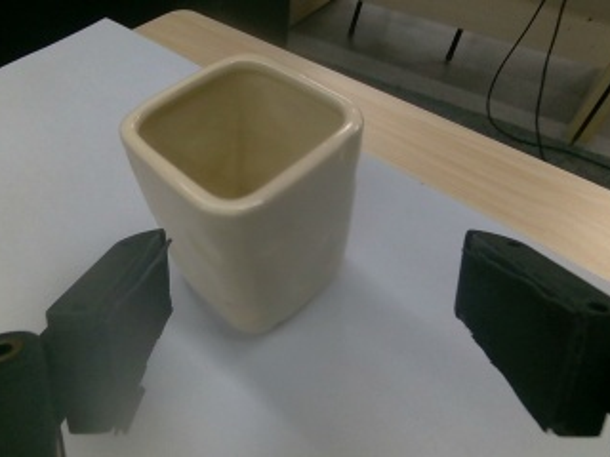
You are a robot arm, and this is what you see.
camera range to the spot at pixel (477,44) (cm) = 166.9
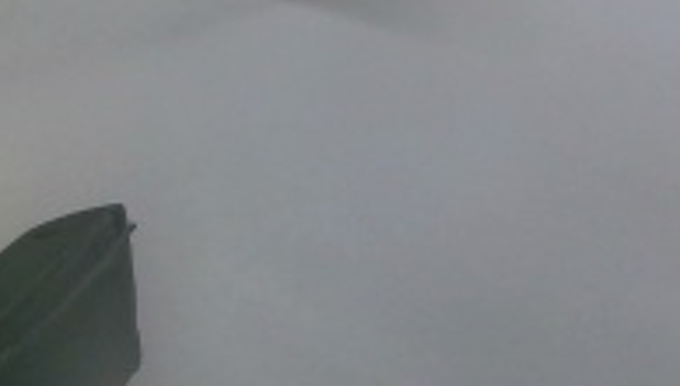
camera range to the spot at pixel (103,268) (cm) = 8.5
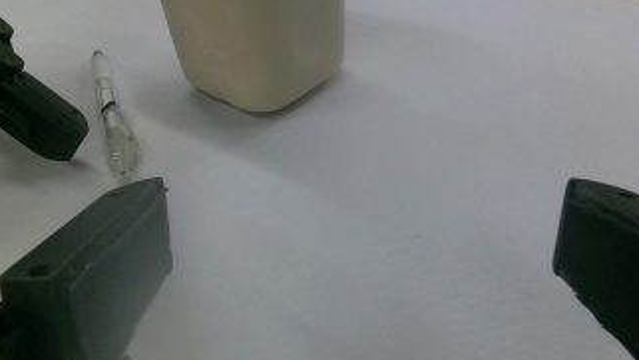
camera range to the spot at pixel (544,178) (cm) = 19.3
